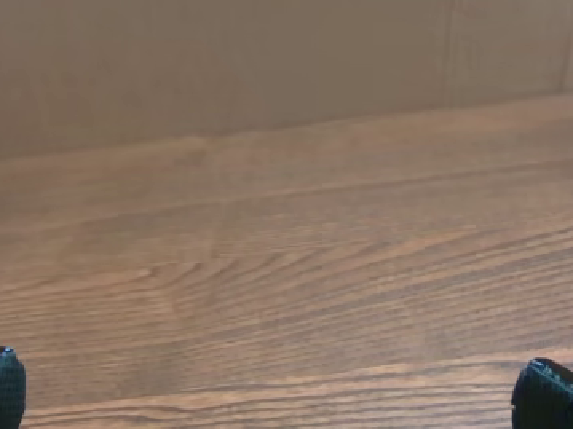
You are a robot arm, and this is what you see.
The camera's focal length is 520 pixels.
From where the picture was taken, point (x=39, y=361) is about 0.330 m away.
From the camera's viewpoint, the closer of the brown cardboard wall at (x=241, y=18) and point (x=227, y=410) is point (x=227, y=410).
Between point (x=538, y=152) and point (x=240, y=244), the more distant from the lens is point (x=538, y=152).
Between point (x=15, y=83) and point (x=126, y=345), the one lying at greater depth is point (x=15, y=83).
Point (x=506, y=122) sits 0.569 m from the camera.
